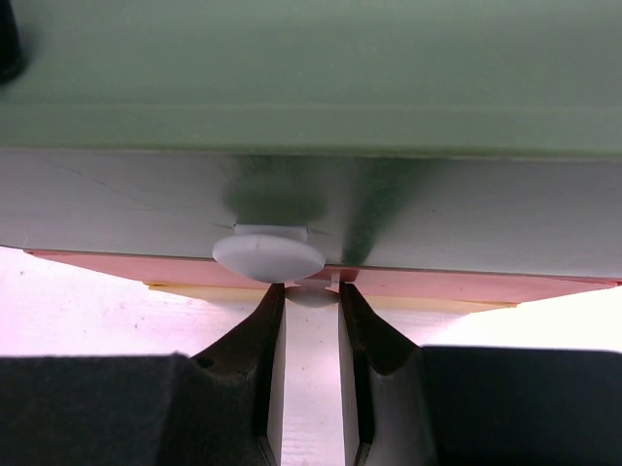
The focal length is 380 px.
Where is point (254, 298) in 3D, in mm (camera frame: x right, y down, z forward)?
(-42, 43, 259)

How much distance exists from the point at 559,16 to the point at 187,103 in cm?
4.7

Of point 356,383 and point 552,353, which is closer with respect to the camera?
point 552,353

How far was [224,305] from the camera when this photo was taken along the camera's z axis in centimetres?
26.0

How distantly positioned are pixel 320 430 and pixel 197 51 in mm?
234

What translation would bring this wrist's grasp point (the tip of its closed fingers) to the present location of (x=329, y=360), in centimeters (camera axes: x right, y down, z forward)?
(1.1, 5.7, 9.5)

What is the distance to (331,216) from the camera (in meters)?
0.071

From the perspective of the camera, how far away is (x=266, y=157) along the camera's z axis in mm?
46

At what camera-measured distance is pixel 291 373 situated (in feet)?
0.800

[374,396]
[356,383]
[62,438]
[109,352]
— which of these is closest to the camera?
[62,438]

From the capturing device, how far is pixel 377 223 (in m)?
0.075

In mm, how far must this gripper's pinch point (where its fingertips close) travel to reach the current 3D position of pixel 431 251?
64

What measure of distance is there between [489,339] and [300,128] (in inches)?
9.28

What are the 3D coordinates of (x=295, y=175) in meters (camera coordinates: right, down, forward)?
(-0.003, -0.008, 0.051)

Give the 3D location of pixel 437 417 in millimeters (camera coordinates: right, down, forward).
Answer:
(12, 18, 38)

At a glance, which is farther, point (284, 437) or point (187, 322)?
point (187, 322)

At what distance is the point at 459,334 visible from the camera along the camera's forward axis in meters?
0.239

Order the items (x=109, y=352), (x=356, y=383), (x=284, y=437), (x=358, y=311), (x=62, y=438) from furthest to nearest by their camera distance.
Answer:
1. (x=109, y=352)
2. (x=284, y=437)
3. (x=358, y=311)
4. (x=356, y=383)
5. (x=62, y=438)

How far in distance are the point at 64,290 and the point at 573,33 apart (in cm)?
31.8

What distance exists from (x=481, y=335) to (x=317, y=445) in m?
0.122

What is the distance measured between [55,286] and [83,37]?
280mm

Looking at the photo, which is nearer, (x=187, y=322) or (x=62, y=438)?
(x=62, y=438)

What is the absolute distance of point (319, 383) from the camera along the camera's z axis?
241mm

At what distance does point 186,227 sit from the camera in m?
0.087

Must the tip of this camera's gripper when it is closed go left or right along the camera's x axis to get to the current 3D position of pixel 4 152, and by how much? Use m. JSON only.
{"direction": "left", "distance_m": 0.040}

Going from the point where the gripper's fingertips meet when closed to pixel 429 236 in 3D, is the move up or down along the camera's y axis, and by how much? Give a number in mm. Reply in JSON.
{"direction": "up", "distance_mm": 23}

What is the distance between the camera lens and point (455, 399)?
0.117 ft
